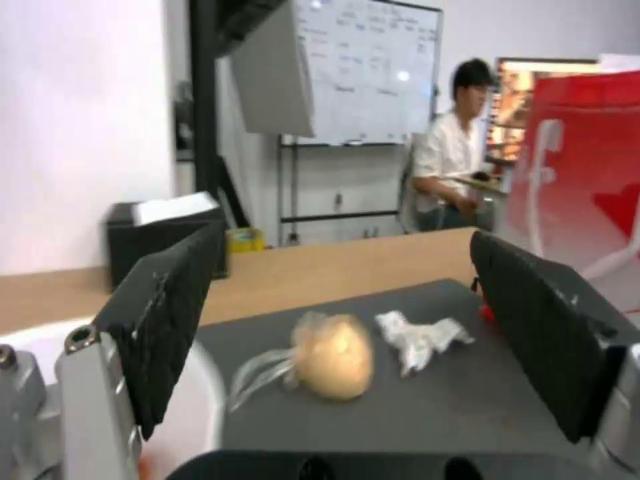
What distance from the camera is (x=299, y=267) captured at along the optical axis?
694 millimetres

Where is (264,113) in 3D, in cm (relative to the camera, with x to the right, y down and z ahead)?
(-31.4, -52.8, 180.7)

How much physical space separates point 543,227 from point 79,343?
0.480 m

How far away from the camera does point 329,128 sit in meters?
2.886

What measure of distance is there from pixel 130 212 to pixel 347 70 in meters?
2.599

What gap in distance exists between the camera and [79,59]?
594 mm

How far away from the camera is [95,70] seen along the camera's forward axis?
0.606m

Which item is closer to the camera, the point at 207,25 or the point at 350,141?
the point at 207,25

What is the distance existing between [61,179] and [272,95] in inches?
48.13

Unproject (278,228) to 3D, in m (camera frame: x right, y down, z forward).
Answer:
(-0.382, -0.080, 2.934)

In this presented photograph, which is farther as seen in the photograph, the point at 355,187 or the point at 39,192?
the point at 355,187

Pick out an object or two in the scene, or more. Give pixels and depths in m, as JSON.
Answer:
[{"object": "bun", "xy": [333, 357], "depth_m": 0.359}]

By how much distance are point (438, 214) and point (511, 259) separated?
2.123 m

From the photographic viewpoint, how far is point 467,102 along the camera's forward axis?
2.071 m

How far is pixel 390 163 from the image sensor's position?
11.187ft

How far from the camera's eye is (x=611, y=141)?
0.324 m

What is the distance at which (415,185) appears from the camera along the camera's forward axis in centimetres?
211.2

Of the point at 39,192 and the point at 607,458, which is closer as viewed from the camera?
the point at 607,458
